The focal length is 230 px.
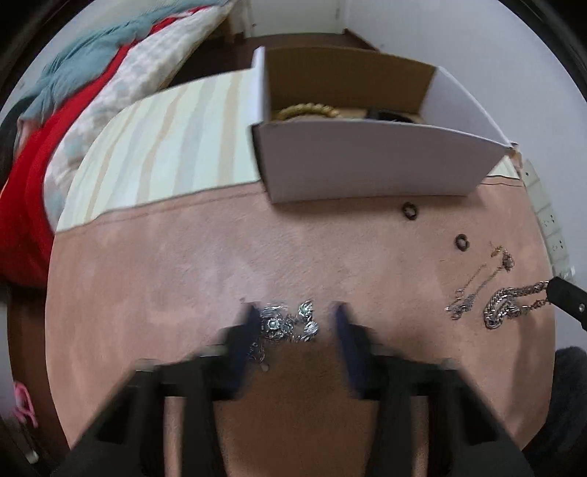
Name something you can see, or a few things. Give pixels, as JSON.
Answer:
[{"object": "ornate silver necklace", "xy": [289, 323]}]

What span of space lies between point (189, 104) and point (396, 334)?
1.024 feet

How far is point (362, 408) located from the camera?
0.351 feet

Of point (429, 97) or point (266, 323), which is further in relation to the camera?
point (429, 97)

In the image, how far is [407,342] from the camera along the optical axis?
0.121 metres

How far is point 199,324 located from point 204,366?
0.062 metres

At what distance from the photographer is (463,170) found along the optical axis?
0.409 ft

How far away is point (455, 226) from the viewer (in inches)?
5.86

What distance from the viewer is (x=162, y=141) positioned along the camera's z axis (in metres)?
0.186

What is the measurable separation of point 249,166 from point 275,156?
66 mm

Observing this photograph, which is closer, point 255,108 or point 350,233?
point 255,108

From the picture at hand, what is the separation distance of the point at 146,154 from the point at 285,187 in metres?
0.165

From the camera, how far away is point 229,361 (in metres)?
0.076

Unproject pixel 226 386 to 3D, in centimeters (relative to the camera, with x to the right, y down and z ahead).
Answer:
(-2.4, 4.9, 6.6)

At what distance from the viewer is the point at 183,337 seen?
0.404 ft

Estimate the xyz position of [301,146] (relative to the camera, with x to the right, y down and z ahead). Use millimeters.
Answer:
(3, -51, 105)

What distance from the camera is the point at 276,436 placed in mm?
101

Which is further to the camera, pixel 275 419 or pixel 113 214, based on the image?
pixel 113 214
